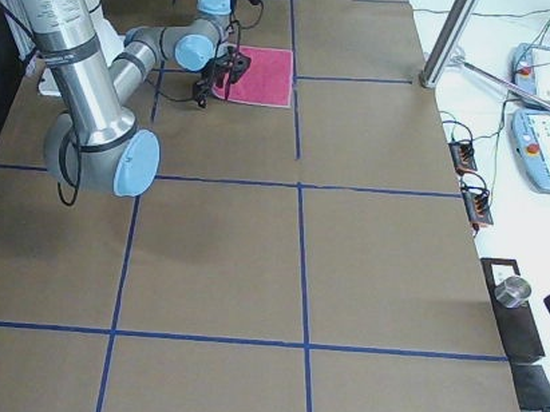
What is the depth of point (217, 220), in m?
1.178
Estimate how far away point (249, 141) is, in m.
1.318
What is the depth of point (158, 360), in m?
0.986
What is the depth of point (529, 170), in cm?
136.8
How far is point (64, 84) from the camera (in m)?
0.750
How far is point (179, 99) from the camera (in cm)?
140.5
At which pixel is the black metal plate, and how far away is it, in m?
(518, 328), 1.063 m
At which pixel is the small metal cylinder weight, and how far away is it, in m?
(515, 290), 1.089 m
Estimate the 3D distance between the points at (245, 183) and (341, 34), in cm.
68.8
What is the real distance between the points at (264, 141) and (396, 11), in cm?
74.4
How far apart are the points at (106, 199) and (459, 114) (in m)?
1.101
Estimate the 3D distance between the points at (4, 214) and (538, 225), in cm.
136.5
